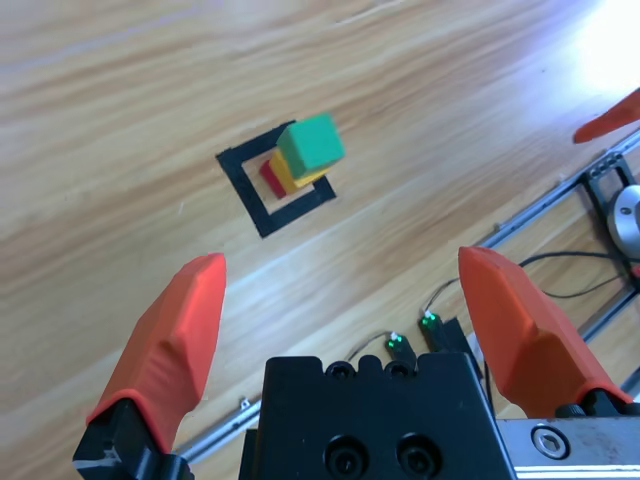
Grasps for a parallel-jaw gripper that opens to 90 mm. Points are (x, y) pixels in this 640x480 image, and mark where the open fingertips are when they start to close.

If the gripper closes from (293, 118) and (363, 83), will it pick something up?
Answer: No

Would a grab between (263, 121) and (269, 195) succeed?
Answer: No

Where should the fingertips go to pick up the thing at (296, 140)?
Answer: [[286, 108], [326, 196]]

